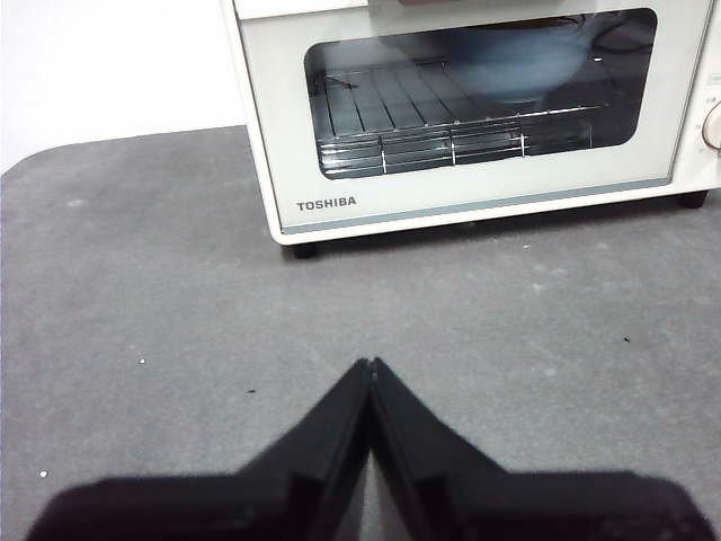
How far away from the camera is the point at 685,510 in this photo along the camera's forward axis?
0.170 feet

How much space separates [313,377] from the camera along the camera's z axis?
29.2cm

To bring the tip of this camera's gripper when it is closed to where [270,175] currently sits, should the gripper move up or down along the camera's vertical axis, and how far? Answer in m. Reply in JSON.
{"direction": "up", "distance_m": 0.095}

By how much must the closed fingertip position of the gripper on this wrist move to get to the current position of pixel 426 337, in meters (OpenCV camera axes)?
(0.034, 0.011, 0.189)

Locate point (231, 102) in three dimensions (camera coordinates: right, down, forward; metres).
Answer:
(-0.188, -0.232, 0.702)

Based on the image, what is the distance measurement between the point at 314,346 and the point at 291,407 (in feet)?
0.16

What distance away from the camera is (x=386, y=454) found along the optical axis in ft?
0.32

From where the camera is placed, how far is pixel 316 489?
68mm

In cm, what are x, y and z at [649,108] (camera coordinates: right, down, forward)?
(19.0, -11.0, 34.9)

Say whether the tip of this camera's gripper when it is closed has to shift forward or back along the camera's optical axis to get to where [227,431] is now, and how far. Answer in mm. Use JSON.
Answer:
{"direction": "forward", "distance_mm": 141}

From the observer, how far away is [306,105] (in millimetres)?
324

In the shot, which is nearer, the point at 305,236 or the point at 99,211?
the point at 305,236

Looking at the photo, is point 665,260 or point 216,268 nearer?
point 665,260

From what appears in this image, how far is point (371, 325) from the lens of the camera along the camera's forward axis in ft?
1.07

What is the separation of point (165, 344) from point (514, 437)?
218 mm

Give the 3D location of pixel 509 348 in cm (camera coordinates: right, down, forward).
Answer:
(8.2, 4.5, 29.7)

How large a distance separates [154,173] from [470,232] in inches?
14.78

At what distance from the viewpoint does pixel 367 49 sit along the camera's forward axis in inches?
12.21

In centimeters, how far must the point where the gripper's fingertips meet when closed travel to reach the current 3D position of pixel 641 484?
7.4

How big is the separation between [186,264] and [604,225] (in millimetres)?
331

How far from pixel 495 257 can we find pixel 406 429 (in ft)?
0.99

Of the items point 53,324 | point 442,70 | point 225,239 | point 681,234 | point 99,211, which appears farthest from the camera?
point 99,211

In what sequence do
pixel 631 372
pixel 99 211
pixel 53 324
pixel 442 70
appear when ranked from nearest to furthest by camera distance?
pixel 631 372, pixel 442 70, pixel 53 324, pixel 99 211

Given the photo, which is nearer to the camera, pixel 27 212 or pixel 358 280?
pixel 358 280

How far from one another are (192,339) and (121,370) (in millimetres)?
43

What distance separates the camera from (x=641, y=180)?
14.89 inches

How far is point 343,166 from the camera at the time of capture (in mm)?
349
